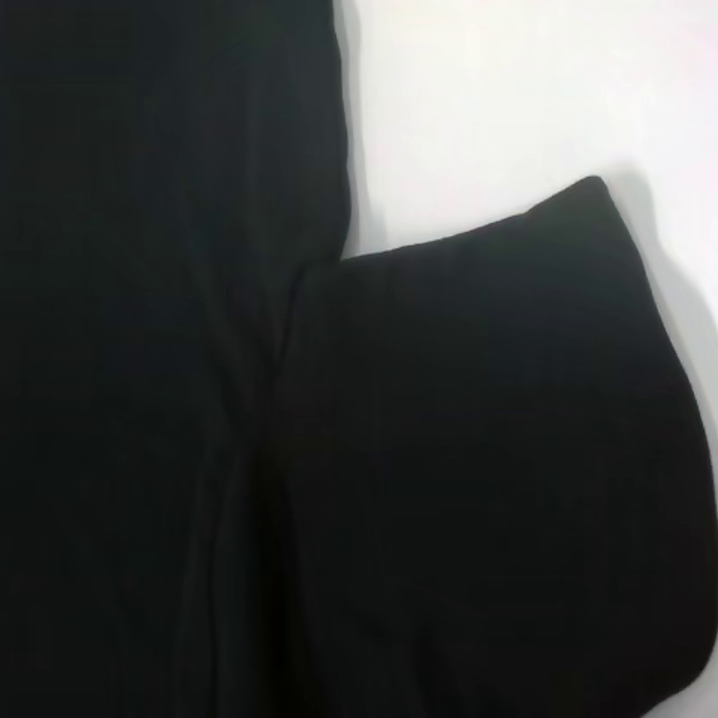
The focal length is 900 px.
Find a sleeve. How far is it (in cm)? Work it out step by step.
Pixel: (506, 479)
Opposite edges: (273, 497), (705, 435)
Apparent span = √((705 - 273)² + (497 - 435)²) = 436 px
True span ≈ 11.0 cm
Depth = focal length · true span / apparent span = 900 · 11.0 / 436 = 22.7 cm
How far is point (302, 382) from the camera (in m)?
0.256
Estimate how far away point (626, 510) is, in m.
0.198
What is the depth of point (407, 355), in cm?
23.9
